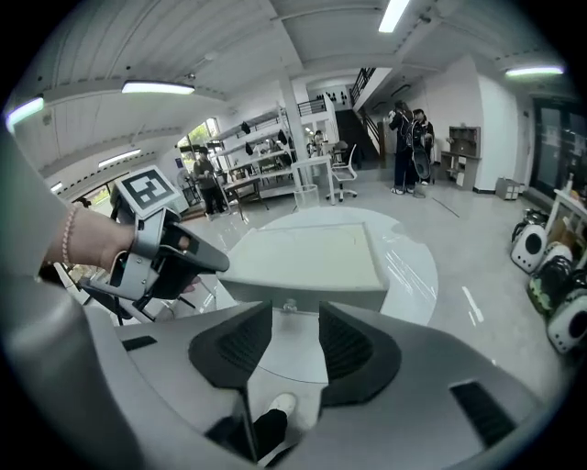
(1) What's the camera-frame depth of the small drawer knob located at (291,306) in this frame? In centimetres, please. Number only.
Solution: 17.9
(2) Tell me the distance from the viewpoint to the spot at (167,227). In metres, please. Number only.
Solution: 0.143
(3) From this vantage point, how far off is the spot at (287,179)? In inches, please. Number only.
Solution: 143.6
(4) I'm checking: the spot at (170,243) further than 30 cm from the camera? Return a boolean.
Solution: False
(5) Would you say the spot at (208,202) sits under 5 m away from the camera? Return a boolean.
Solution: True
